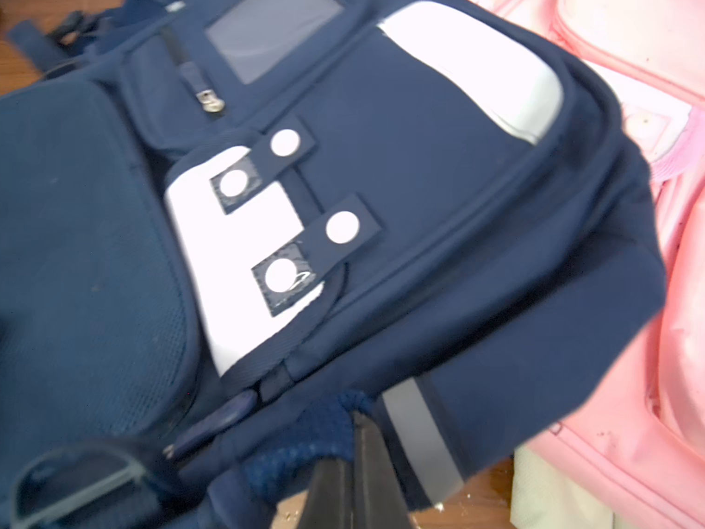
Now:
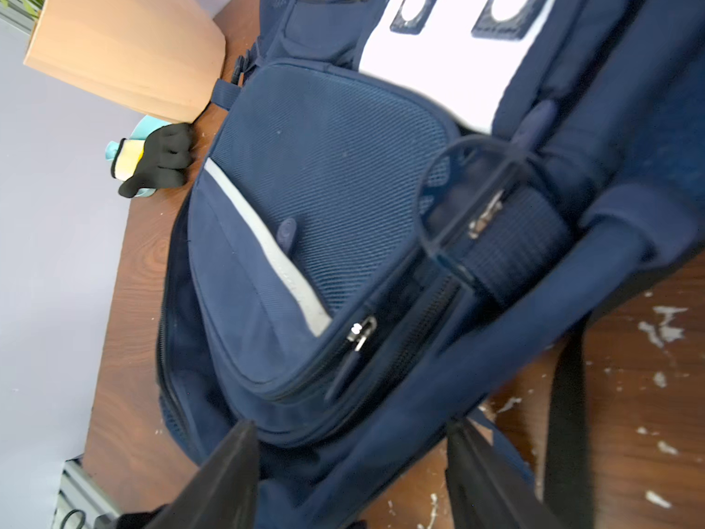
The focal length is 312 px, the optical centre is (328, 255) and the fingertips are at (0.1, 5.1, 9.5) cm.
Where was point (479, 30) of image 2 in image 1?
[255, 275]
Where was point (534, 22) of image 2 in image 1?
[287, 311]
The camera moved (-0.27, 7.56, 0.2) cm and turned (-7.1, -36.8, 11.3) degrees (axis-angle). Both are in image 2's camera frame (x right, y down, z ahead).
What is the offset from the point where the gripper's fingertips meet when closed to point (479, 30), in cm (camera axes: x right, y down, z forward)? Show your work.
Match in image 1: (255, 275)
Lens distortion: small, but non-square pixels can throw off triangulation
Depth: about 12.9 cm
Right of the camera: about 6.3 cm
Down from the camera: about -8.7 cm
Offset = (right, down, depth) - fingertips = (6.3, -8.7, 12.9) - (0.1, 5.1, 9.5) = (6.2, -13.8, 3.4) cm
Is that point where the fingertips would close? no
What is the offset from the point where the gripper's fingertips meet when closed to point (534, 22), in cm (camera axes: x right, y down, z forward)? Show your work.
Match in image 1: (287, 311)
Lens distortion: small, but non-square pixels can throw off triangulation
Depth: about 11.4 cm
Right of the camera: about 7.6 cm
Down from the camera: about -7.9 cm
Offset = (right, down, depth) - fingertips = (7.6, -7.9, 11.4) - (0.1, 5.1, 9.5) = (7.5, -13.0, 1.9) cm
Is that point where the fingertips would close? no
